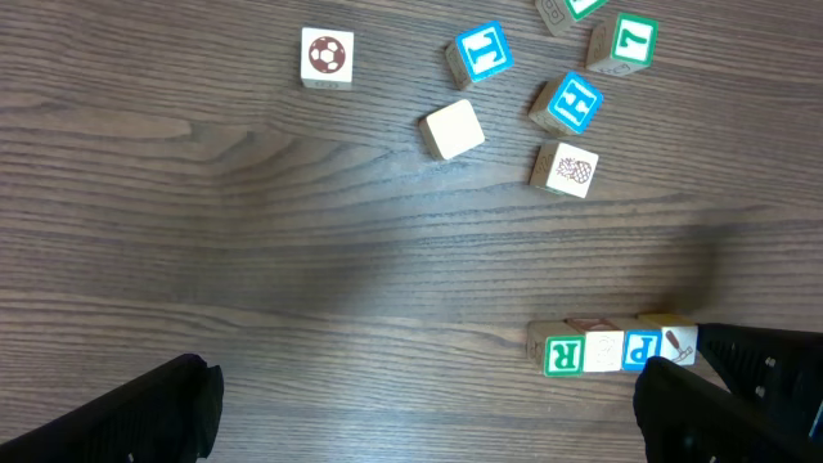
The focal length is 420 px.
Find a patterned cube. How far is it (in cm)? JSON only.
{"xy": [479, 53], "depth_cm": 26.0}
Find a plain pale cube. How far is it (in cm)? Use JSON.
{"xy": [450, 126], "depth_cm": 26.4}
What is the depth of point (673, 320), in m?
0.322
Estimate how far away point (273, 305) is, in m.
0.293
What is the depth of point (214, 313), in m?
0.288
